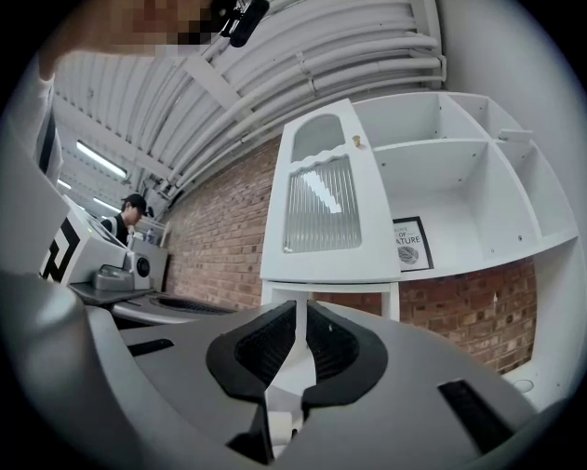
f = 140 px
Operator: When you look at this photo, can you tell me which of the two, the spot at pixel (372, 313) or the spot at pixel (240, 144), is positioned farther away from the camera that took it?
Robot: spot at pixel (240, 144)
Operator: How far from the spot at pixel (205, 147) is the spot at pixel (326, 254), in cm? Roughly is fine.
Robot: 200
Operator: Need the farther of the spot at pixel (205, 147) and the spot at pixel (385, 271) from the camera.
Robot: spot at pixel (205, 147)
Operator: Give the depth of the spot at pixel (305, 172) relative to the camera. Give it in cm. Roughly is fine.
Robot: 38
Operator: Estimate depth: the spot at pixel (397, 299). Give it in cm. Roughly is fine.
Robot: 19
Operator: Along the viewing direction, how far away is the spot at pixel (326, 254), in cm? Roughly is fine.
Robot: 27
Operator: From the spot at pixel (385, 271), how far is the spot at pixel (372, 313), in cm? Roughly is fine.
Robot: 35
